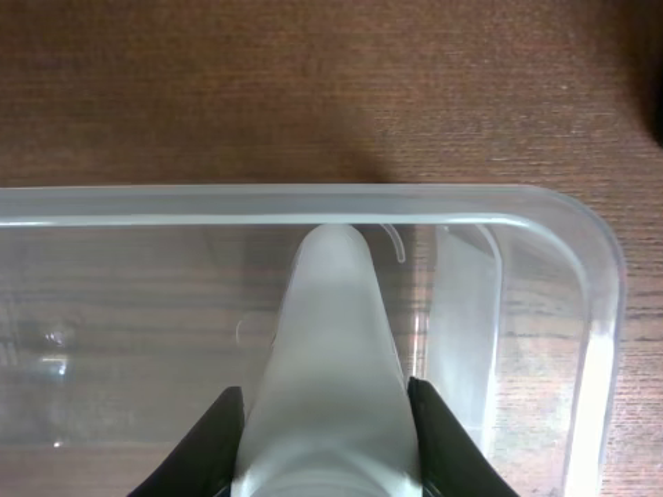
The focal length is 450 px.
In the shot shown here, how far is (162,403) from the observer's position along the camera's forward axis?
192 mm

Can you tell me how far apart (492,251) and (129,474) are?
0.187m

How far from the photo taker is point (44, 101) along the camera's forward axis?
16.0 cm

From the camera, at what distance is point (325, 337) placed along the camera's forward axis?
0.092 metres

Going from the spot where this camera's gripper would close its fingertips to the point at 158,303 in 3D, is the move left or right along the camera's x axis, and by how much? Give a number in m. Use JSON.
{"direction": "left", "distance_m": 0.066}

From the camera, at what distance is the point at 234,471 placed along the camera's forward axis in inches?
3.04

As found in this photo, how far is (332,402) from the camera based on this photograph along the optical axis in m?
0.076

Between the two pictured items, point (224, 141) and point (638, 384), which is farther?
point (638, 384)

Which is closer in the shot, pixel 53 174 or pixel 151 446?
pixel 53 174

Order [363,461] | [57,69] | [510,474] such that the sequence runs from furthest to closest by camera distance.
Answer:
[510,474], [57,69], [363,461]

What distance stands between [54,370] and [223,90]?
138mm

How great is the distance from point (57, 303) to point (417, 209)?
0.166 meters

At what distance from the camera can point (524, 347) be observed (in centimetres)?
19.4

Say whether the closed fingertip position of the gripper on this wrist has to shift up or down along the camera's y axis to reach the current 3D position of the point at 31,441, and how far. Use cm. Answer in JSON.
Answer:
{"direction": "down", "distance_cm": 5.3}

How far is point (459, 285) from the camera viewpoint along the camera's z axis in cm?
18.4

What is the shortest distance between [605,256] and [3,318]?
0.211m

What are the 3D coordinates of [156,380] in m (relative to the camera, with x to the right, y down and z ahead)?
(-0.076, 0.057, 0.189)

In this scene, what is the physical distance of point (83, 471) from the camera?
0.649 feet

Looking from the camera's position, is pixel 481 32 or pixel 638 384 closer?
pixel 481 32

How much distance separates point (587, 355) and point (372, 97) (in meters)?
0.116

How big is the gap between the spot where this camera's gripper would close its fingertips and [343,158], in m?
0.103

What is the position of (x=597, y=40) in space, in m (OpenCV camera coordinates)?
(0.096, -0.075, 0.166)

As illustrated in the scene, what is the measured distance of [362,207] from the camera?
76 millimetres

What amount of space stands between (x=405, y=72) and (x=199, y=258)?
0.106m

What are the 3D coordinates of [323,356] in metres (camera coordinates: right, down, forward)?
(-0.002, 0.021, 0.086)

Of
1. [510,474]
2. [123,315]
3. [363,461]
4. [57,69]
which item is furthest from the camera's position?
[510,474]

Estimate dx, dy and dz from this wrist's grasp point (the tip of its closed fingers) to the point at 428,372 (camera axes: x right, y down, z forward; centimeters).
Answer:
(4.7, 1.8, 9.9)
